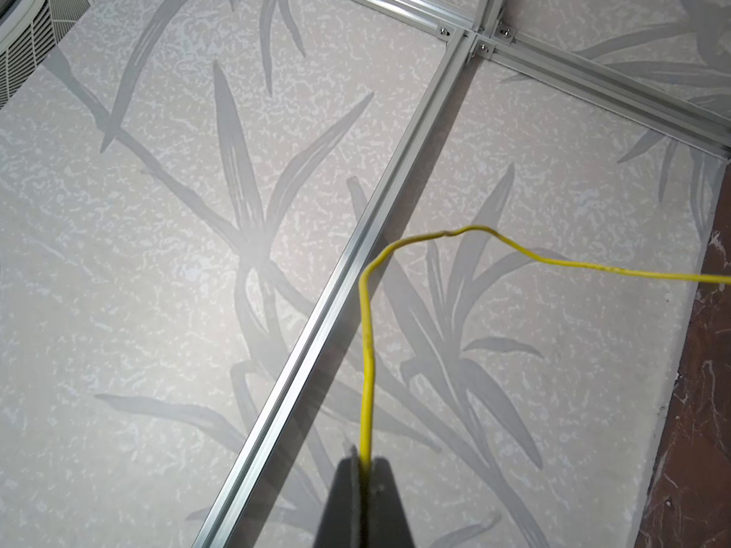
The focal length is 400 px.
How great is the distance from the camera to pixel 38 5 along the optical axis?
1.57 meters

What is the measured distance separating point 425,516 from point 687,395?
0.991 feet

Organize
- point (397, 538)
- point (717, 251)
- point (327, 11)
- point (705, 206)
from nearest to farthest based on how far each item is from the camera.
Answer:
point (397, 538) → point (717, 251) → point (705, 206) → point (327, 11)

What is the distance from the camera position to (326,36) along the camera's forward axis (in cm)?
60.9

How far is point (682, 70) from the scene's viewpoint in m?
0.51

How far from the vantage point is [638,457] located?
18.47 inches

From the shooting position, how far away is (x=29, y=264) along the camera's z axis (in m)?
0.52

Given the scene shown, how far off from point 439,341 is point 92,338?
431 millimetres

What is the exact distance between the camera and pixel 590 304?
514mm

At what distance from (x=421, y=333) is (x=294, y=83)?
39.1cm

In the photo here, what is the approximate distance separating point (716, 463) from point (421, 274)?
32.7 cm

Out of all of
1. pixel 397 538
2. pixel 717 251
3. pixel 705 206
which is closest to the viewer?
pixel 397 538

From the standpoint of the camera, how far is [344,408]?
48.8 centimetres

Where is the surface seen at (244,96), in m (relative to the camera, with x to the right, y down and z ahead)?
(-0.180, -0.249, 0.586)

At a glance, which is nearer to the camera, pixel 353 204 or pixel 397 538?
pixel 397 538

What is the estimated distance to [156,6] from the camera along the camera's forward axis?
62.0 centimetres

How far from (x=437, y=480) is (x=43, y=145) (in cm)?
67.0

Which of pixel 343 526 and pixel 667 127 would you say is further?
pixel 667 127

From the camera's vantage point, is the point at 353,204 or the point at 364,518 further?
the point at 353,204

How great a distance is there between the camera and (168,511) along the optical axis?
0.46 meters

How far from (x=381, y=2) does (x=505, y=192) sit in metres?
0.34

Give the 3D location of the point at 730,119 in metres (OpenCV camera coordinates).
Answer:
(0.496, -0.197, 0.531)

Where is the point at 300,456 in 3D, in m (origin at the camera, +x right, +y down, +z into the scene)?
(-0.075, 0.195, 0.475)
